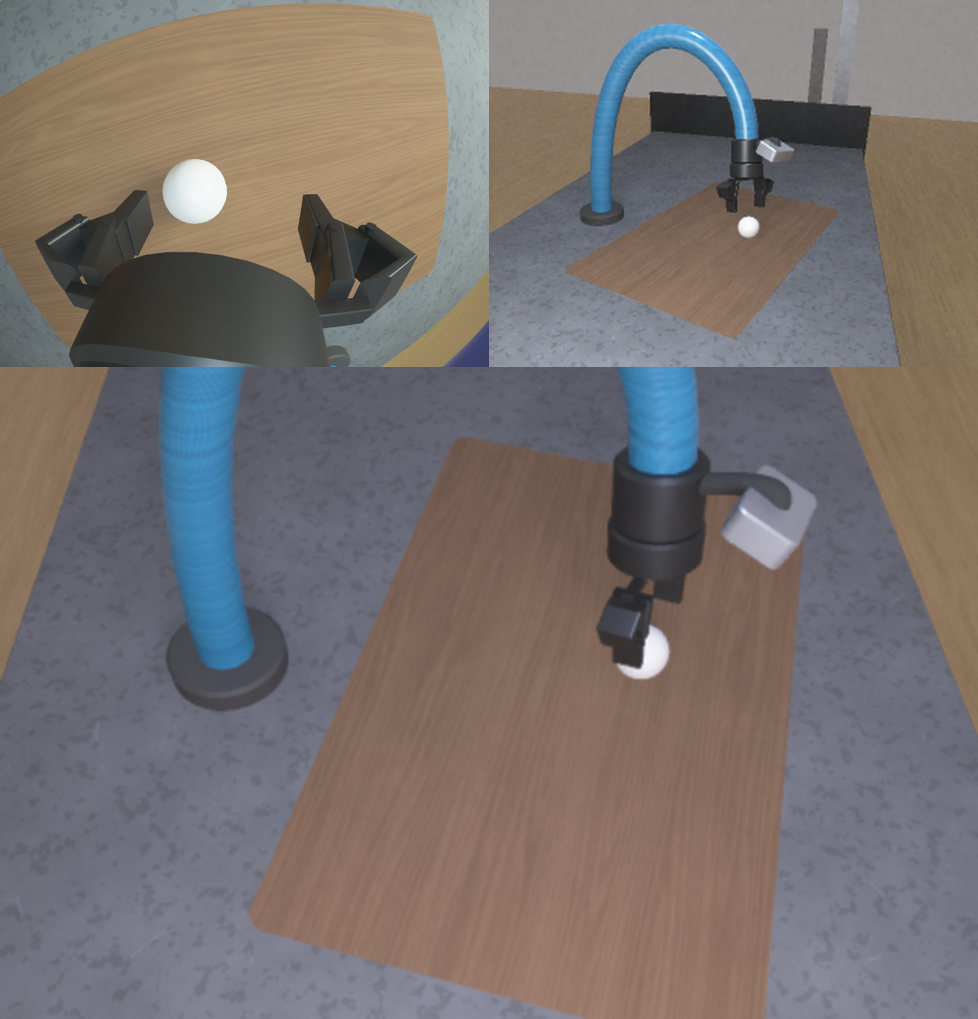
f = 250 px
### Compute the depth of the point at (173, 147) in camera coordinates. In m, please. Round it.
0.17m

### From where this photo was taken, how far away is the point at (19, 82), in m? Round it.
0.13m

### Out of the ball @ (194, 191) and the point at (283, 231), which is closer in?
The ball @ (194, 191)

